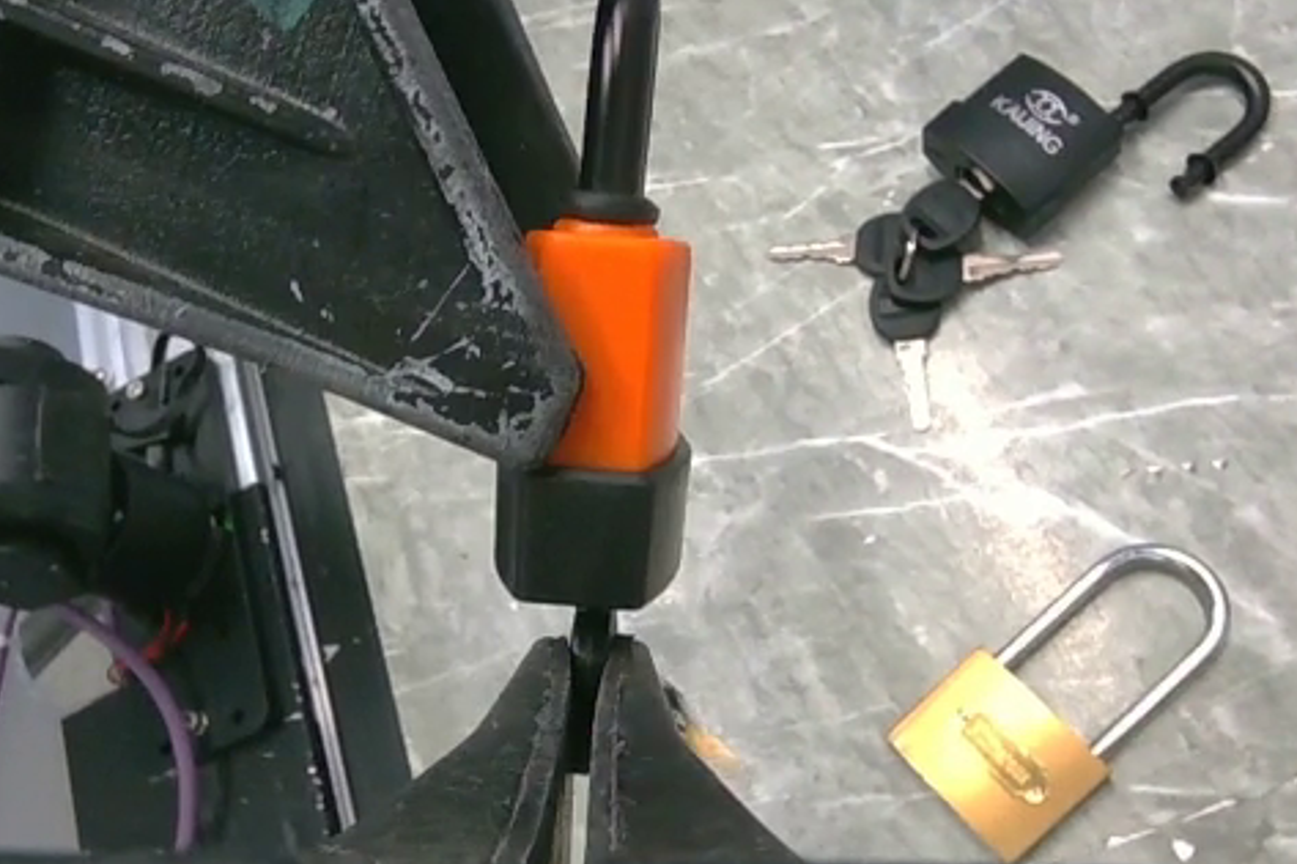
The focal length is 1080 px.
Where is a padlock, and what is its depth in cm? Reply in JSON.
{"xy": [983, 741], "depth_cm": 34.9}
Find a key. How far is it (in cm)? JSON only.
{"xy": [873, 248], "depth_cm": 42.2}
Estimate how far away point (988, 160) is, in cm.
38.9
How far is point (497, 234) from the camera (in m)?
0.11
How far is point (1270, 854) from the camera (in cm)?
32.7
